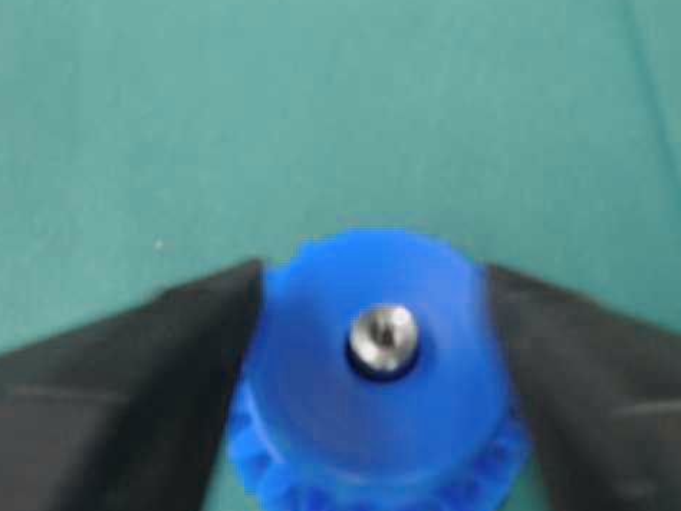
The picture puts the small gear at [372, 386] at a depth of 16.6cm.
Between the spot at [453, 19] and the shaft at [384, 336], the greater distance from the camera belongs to the spot at [453, 19].
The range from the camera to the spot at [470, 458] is 16.2cm.
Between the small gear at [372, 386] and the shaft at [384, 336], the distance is 0.9cm.
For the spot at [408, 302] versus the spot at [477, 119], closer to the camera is the spot at [408, 302].
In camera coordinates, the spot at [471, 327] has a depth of 17.0cm.
